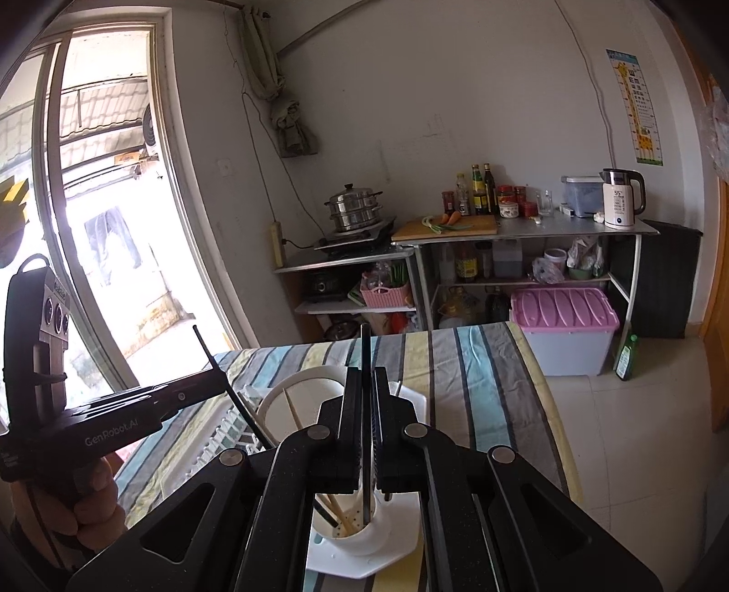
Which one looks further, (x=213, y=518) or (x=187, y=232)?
(x=187, y=232)

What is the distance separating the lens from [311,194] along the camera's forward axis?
1.63 metres

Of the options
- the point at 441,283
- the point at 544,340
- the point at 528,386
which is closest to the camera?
the point at 528,386

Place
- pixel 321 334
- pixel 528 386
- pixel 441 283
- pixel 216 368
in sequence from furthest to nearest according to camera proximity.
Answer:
pixel 321 334 > pixel 441 283 > pixel 528 386 > pixel 216 368

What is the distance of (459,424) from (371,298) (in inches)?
38.95

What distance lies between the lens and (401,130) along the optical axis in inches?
50.37

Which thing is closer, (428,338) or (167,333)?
(428,338)

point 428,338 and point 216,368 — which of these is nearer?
point 216,368

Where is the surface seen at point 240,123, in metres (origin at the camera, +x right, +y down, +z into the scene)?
(-0.623, -0.932, 1.116)

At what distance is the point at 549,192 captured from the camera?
3.443 feet

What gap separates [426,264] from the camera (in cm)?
120.8

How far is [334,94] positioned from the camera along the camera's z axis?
127.3 cm

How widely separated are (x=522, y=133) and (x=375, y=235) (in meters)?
0.94

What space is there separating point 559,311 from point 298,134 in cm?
166.4

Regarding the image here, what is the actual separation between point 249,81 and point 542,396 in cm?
180.5

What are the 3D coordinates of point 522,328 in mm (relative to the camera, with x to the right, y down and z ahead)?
(677, 96, 1051)

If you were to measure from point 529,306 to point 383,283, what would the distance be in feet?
2.33

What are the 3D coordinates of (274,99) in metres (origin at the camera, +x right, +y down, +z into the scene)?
(-0.531, -1.242, 1.287)

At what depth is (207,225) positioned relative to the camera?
1.07 metres

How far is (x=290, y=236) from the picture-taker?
1.50m

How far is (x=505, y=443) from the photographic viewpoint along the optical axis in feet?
0.93

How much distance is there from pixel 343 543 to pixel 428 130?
157.8 centimetres

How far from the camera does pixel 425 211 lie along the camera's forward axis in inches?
56.74
